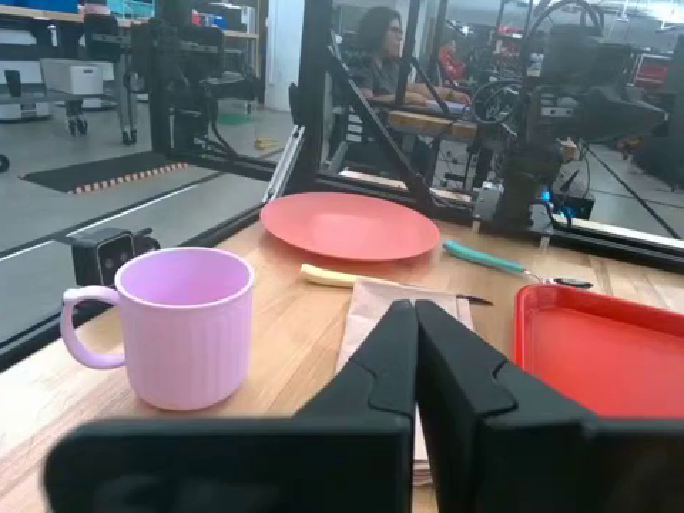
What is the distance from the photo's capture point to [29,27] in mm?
3313

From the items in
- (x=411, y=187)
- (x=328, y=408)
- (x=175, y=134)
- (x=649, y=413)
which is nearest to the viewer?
(x=328, y=408)

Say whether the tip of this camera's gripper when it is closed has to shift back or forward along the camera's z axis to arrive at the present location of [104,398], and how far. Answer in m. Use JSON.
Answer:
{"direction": "forward", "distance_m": 0.216}

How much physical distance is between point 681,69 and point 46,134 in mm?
5841

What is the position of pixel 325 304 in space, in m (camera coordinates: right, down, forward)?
(-0.016, 0.048, 0.474)

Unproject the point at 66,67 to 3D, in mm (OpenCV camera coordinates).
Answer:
(-1970, -1353, 3410)

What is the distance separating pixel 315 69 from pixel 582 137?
0.418 metres

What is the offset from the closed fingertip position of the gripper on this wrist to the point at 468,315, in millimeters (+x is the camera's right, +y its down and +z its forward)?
(108, 40, 343)

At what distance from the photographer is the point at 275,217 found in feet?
2.077

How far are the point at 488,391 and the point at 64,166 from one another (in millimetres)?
3859

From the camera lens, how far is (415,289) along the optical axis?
0.487 metres

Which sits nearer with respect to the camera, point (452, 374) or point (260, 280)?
point (452, 374)

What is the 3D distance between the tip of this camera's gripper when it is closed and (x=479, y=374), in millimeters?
39

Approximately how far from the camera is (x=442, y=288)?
0.533 m

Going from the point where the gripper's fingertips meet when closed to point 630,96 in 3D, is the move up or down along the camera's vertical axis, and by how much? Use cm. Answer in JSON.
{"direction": "up", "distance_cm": 20.3}

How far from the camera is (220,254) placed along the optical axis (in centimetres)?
34.9

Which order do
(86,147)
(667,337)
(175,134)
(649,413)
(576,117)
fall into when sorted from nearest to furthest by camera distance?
(649,413) → (667,337) → (576,117) → (175,134) → (86,147)

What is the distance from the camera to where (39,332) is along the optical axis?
38.5 centimetres

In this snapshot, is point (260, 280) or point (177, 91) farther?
point (177, 91)

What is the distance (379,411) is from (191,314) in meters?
0.241

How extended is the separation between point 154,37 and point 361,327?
65.2 cm

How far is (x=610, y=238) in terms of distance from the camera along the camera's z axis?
2.360ft

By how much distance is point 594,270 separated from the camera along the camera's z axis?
0.638m

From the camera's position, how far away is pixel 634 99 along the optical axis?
1.668 ft

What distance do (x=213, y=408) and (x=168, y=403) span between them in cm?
3.0

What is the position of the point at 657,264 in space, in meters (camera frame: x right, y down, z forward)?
(0.477, 0.012, 0.670)

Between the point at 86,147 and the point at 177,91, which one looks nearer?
the point at 177,91
